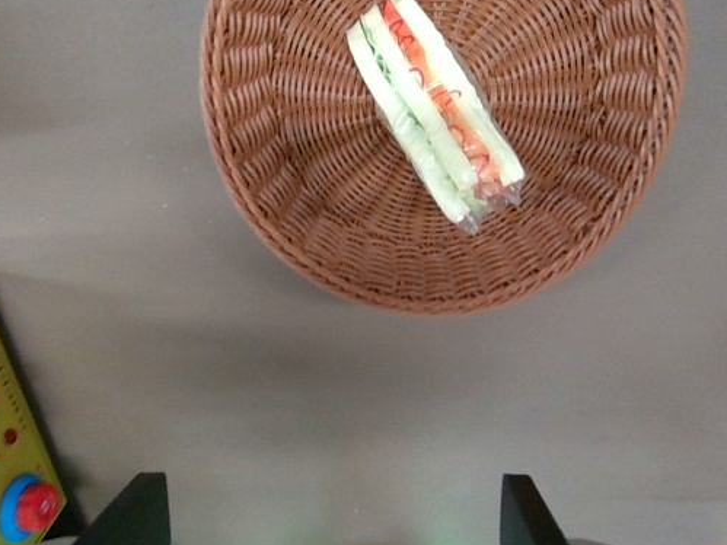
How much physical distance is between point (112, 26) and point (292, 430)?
0.36 m

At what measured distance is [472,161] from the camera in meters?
0.30

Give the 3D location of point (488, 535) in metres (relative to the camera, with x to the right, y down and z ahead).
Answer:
(0.132, 0.277, 0.576)

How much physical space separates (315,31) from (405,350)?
0.854 ft

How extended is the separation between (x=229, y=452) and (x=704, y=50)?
51.5 centimetres

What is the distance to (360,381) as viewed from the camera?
1.657 feet

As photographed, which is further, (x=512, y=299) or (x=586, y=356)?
(x=586, y=356)

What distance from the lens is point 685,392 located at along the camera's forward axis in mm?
487

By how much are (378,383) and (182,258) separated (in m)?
0.20

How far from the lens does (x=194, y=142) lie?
0.42 metres

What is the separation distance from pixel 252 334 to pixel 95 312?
137mm

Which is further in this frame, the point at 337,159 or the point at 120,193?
the point at 120,193

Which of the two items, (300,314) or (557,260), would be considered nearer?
(557,260)

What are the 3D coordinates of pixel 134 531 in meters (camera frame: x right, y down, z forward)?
(-0.051, 0.058, 0.125)

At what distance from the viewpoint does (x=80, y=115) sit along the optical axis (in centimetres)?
42.2

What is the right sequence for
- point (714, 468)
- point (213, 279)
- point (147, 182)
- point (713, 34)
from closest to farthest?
point (713, 34) < point (147, 182) < point (213, 279) < point (714, 468)

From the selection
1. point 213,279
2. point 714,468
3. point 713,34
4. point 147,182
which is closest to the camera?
point 713,34

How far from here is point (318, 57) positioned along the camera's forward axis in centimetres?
38.1

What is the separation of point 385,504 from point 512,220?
12.81 inches

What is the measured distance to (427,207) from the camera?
1.377ft

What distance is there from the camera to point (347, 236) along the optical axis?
427 mm

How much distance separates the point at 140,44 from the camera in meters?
0.40

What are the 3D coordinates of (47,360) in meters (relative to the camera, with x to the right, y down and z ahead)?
(-0.287, 0.081, 0.517)
